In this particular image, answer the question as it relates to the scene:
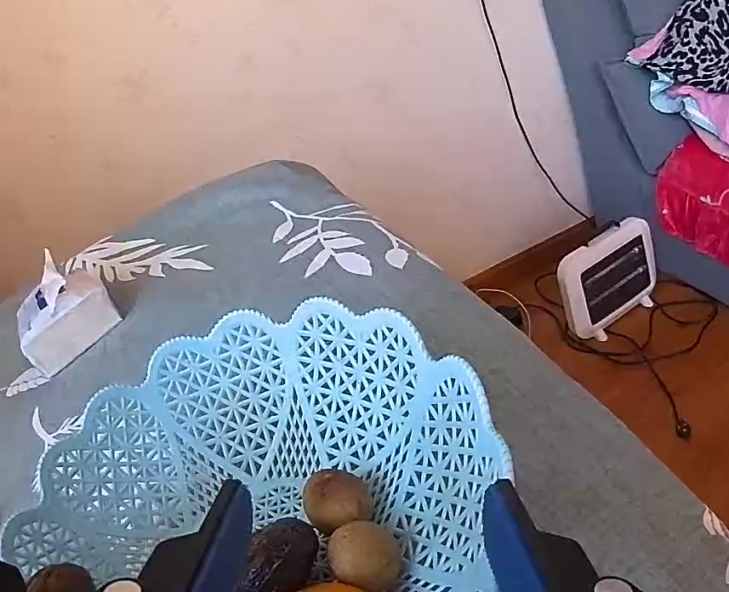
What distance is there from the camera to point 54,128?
1.01m

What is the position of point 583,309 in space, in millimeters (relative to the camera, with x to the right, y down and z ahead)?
(536, 22, 1204)

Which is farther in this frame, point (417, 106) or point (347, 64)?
point (417, 106)

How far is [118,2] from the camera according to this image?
37.81 inches

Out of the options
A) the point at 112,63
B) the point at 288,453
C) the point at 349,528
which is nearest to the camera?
the point at 349,528

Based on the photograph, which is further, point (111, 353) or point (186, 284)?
point (186, 284)

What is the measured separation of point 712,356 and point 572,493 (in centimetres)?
116.7

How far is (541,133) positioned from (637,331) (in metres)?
0.63

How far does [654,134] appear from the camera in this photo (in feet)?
3.86

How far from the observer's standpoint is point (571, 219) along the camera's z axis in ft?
5.17

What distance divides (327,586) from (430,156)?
130.8 cm

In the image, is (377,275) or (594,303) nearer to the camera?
(377,275)

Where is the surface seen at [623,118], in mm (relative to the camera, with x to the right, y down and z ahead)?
(680, -489, 1215)

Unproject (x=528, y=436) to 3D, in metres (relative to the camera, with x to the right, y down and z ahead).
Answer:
(0.066, 0.055, 0.196)

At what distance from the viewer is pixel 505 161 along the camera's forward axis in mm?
1427

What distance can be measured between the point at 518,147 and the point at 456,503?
1425 mm

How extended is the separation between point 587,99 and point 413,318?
132.6cm

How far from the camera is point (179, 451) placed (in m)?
0.23

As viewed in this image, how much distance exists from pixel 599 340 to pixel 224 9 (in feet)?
3.99

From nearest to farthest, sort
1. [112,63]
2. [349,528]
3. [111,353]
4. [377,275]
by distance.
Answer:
[349,528]
[377,275]
[111,353]
[112,63]

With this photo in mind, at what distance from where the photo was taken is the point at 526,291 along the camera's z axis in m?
1.51

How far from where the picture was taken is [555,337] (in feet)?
4.32

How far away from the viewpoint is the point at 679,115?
1.10 m
